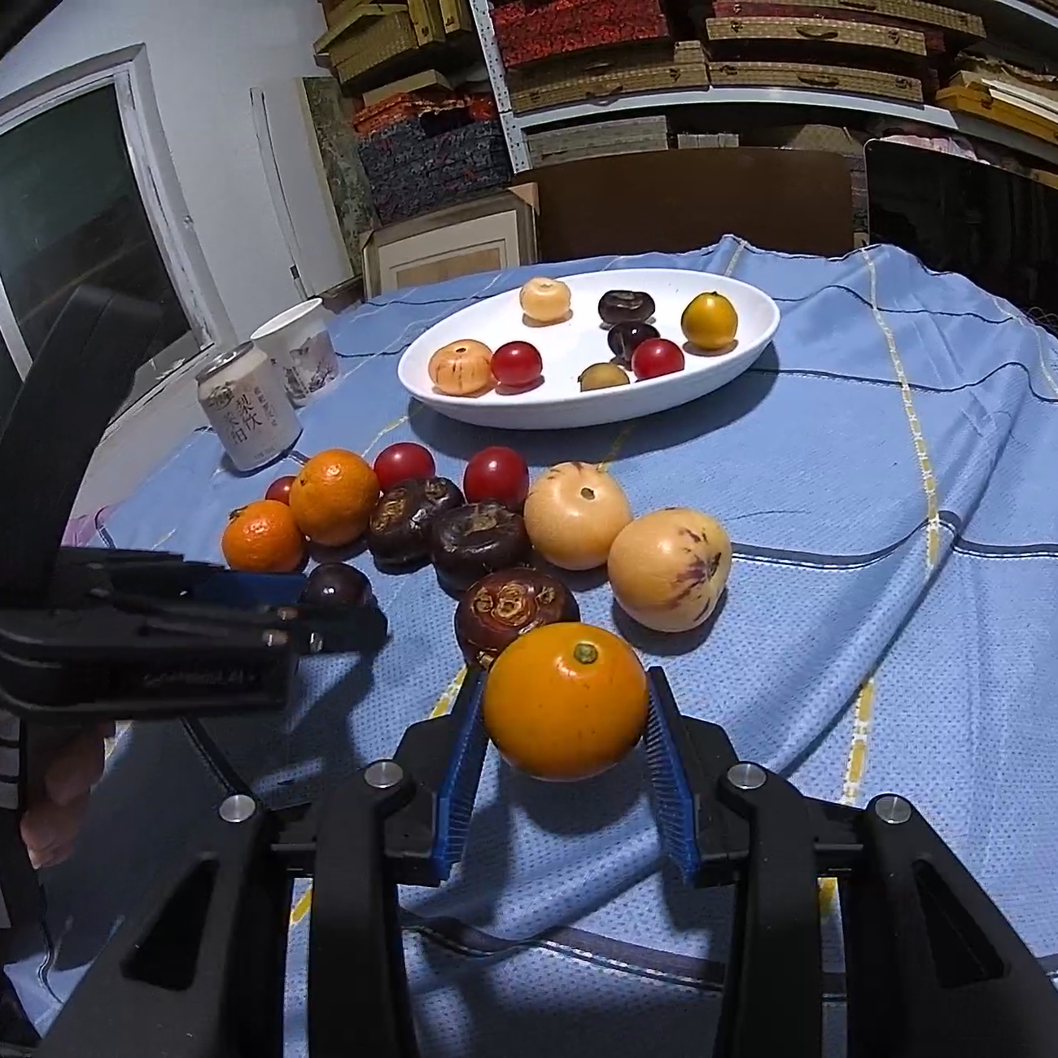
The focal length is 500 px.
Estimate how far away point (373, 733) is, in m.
0.16
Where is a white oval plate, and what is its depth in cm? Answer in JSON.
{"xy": [570, 347], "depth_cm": 34.2}
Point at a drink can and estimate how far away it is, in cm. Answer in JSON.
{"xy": [245, 402], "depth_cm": 29.4}
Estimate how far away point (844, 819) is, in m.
0.07
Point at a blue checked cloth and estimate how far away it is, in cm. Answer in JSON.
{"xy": [968, 615], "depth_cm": 13.7}
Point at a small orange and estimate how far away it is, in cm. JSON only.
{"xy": [566, 703], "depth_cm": 9.6}
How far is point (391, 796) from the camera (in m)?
0.07
